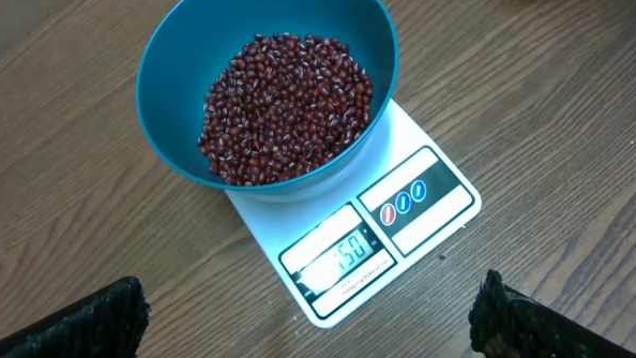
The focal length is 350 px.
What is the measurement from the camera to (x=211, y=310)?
271 millimetres

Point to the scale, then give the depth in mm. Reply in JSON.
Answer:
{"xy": [427, 195], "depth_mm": 256}

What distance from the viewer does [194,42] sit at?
257 mm

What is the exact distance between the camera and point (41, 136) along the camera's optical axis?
1.166 feet

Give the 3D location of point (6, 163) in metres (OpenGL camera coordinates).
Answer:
(-0.319, 0.016, -0.351)

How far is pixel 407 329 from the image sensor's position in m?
0.25

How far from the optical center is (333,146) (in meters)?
0.24

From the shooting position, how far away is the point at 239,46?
0.923 ft

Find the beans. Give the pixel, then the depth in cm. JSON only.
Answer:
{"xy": [288, 105], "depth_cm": 26.2}

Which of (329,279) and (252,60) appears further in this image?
(252,60)

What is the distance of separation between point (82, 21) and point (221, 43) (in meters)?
0.25

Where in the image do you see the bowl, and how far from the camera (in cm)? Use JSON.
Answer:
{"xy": [170, 77], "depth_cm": 24.7}

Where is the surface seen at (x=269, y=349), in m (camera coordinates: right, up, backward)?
(-0.036, -0.125, -0.255)

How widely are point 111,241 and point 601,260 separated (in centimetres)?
38.3

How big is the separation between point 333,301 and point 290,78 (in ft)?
0.55

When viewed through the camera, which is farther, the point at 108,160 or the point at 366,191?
the point at 108,160

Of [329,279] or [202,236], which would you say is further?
[202,236]

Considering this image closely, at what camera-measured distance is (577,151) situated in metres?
0.27

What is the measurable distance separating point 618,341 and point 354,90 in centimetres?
23.9

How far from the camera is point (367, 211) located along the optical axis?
0.26m
